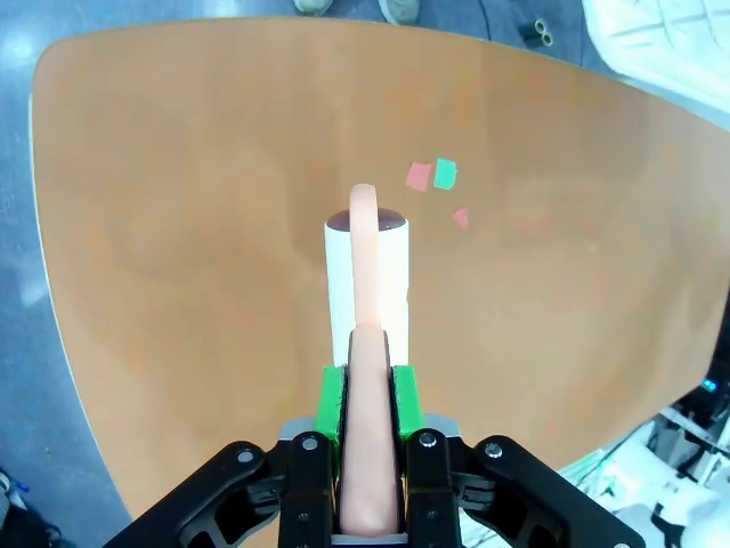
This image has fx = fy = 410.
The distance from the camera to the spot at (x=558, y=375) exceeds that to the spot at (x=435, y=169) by 0.141 metres.
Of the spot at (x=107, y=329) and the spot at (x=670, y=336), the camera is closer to the spot at (x=107, y=329).
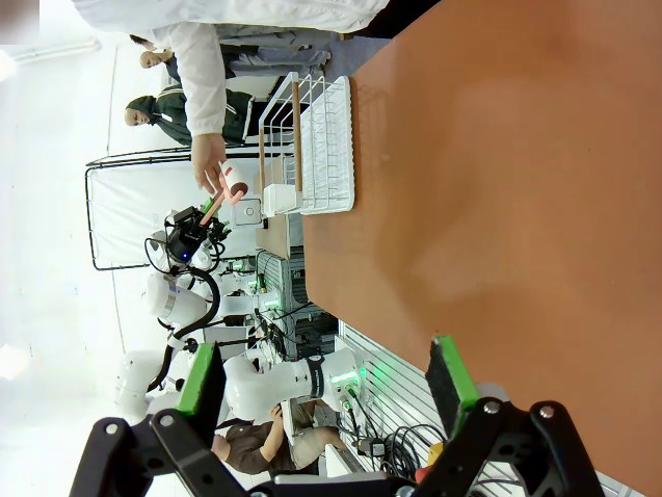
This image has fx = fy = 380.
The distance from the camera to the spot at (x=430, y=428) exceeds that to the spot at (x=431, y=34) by 0.200 metres.
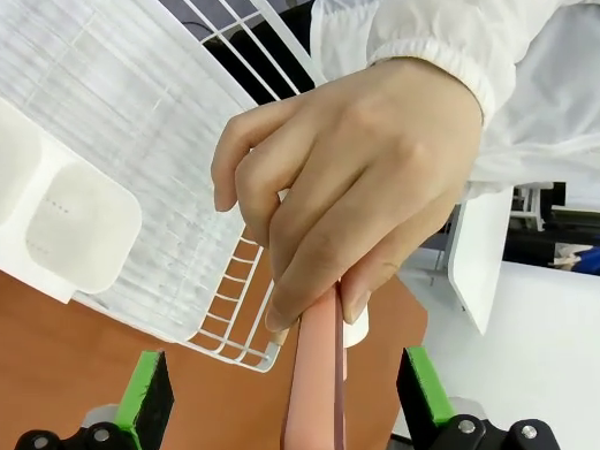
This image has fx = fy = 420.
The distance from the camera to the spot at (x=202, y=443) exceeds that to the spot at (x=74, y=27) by 0.149 metres.
